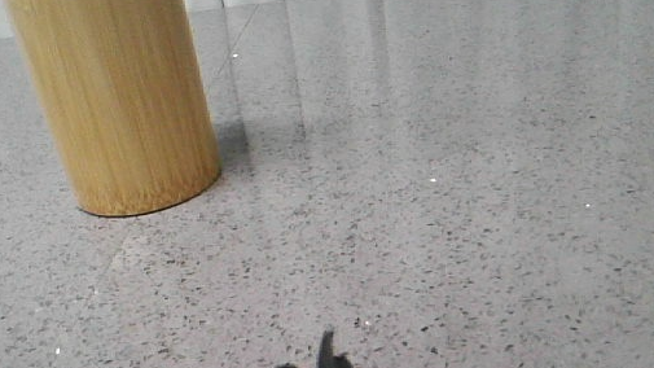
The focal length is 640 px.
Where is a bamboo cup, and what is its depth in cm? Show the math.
Location: (113, 73)
Edges: (34, 85), (194, 48)
Apparent size = sqrt((194 - 34)^2 + (85 - 48)^2) = 164 px
True size ≈ 7.7 cm
Distance = focal length * true size / apparent size = 640 * 7.7 / 164 = 30.0 cm
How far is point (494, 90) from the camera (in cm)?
39.9
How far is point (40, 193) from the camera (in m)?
0.365
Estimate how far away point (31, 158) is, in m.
0.416
